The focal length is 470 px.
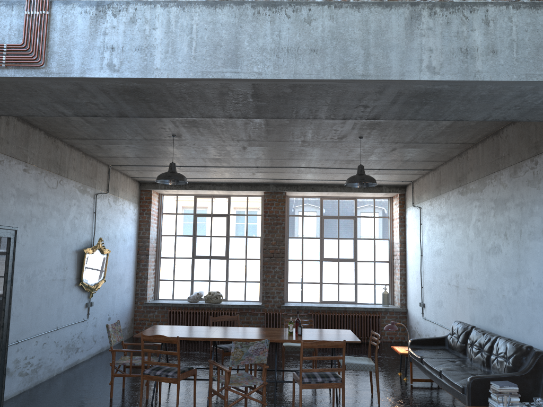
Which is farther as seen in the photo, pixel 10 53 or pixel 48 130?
pixel 48 130

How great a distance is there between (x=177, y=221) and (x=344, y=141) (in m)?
6.61

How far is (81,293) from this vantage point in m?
8.73

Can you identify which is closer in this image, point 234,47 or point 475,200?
point 234,47

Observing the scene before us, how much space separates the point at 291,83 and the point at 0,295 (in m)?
4.05

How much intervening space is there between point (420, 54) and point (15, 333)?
6.32m

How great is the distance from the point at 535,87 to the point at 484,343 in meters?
3.77

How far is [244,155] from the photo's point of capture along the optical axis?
8.76 meters

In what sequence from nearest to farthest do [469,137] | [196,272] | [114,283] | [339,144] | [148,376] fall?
1. [148,376]
2. [469,137]
3. [339,144]
4. [114,283]
5. [196,272]

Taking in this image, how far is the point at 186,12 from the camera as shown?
3.88m

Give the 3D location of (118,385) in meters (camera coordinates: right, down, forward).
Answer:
(-2.36, 2.81, 7.27)

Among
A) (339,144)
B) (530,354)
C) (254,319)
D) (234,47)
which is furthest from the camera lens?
(254,319)

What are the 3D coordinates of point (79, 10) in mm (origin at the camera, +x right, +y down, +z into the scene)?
(-1598, -1602, 3908)

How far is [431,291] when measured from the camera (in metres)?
9.71

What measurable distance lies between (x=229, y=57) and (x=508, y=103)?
2.55 meters

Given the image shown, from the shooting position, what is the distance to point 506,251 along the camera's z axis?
6495 millimetres

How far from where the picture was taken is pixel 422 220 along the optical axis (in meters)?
10.5

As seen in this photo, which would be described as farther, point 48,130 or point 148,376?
point 48,130

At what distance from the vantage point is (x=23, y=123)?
671 centimetres

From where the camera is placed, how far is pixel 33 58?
3867mm

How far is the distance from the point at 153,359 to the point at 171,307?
4.91 metres

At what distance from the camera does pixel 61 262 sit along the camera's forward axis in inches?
313

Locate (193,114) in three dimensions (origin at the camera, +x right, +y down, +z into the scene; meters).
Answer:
(-0.79, -0.91, 4.77)
